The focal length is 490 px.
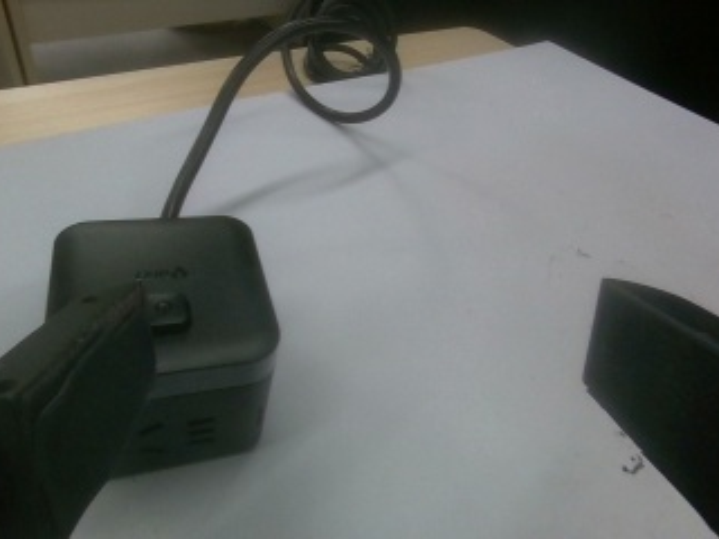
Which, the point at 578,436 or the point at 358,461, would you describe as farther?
the point at 578,436

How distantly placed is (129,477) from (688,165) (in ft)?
1.512

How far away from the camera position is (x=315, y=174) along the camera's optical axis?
0.949 feet

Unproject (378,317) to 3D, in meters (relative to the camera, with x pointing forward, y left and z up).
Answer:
(0.223, -0.008, -0.022)

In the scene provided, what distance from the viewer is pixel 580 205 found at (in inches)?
13.20

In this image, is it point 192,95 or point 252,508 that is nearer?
point 252,508

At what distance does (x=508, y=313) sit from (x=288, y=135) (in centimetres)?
17.3

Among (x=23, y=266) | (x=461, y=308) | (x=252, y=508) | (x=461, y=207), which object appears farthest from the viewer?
(x=461, y=207)

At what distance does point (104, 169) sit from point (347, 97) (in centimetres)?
18.9

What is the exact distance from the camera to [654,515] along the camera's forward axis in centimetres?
18.8

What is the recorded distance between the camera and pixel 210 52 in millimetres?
1644

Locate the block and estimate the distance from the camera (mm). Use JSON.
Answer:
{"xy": [165, 326], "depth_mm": 122}

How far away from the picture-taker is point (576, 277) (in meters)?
0.278

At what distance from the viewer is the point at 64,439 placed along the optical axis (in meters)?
0.059

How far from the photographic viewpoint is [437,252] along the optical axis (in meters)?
0.265

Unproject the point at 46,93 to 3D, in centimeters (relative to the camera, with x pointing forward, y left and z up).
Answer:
(32.0, 21.9, 12.3)

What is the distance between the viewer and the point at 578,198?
0.339m
